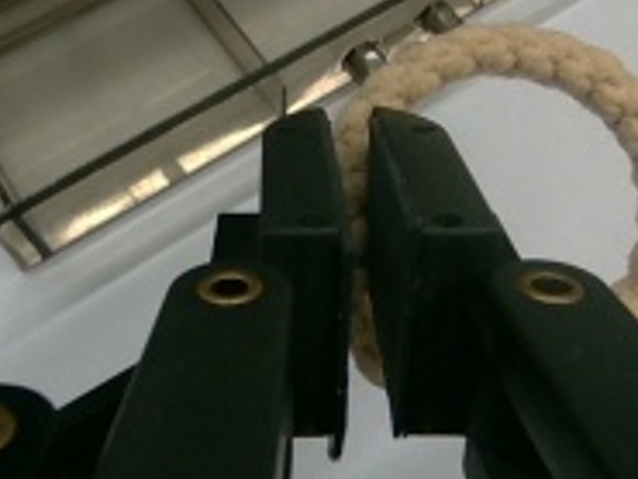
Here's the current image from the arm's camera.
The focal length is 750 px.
(1) Using depth, how far is the point at (53, 449) from the point at (325, 174), in cm?
Solution: 4.4 centimeters
(2) What's the depth to the point at (53, 449), in cm?
Solution: 6.2 centimeters
(3) Checking: how far is the point at (563, 105) from my camera right now, in cm?
Solution: 21.6 centimeters
(4) distance camera the point at (394, 229)
[cm]
Solution: 8.7 centimeters
(5) Of the two, the point at (367, 129) and the point at (412, 194), which is closest to the camera?
Solution: The point at (412, 194)
